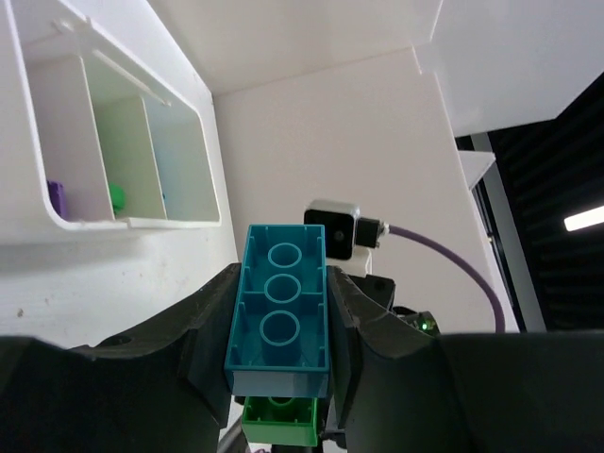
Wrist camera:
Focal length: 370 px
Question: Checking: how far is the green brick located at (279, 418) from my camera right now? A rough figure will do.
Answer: 6 in.

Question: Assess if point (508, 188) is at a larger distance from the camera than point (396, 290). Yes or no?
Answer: Yes.

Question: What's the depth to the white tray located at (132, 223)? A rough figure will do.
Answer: 9 in.

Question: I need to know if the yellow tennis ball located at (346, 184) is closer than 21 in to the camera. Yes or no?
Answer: I can't find the yellow tennis ball in this picture.

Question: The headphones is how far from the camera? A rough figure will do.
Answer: I can't find the headphones in this picture.

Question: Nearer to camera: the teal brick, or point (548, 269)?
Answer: The teal brick.

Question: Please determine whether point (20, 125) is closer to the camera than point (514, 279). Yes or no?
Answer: Yes.

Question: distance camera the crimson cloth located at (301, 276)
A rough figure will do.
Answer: I'd need a view that shows the crimson cloth, and this one doesn't.

